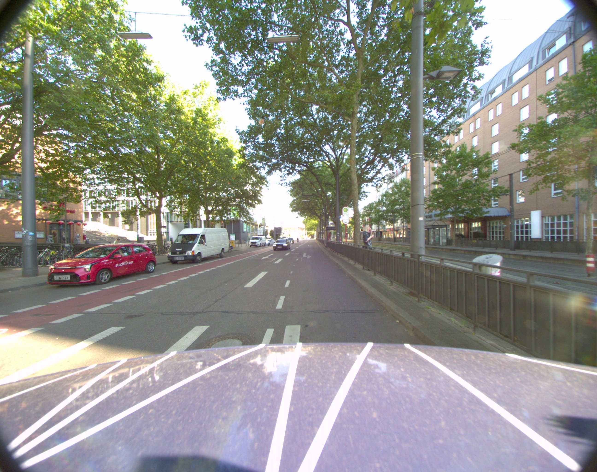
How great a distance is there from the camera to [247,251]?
1083 inches

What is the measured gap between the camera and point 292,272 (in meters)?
10.2

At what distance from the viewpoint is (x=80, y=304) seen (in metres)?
5.86

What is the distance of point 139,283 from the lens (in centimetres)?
856

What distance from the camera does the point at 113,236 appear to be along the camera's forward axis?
4800cm

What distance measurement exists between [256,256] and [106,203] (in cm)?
1431

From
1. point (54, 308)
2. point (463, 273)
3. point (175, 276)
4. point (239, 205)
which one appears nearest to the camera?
point (463, 273)

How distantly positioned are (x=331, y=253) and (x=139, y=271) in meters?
13.3

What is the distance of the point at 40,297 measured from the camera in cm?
663

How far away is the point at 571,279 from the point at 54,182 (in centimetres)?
2642

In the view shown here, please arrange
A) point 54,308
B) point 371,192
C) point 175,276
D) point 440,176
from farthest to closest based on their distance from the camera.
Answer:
1. point 371,192
2. point 440,176
3. point 175,276
4. point 54,308

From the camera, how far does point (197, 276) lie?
32.0 ft

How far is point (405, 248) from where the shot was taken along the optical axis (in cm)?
2629

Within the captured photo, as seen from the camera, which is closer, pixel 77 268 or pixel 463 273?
pixel 463 273

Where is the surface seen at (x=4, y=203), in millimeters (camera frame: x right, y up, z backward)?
(-14426, 1707, -10233)

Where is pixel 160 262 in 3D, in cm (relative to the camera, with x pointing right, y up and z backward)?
(-989, -172, -1493)

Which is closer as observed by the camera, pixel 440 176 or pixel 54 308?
pixel 54 308

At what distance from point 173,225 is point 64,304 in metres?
69.5

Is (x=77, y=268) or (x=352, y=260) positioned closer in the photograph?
(x=77, y=268)

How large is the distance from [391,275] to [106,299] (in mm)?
8260

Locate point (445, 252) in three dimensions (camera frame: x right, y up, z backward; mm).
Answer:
(13770, -1370, -19804)

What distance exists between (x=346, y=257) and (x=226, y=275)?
641 cm

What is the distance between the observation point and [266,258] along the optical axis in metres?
17.5
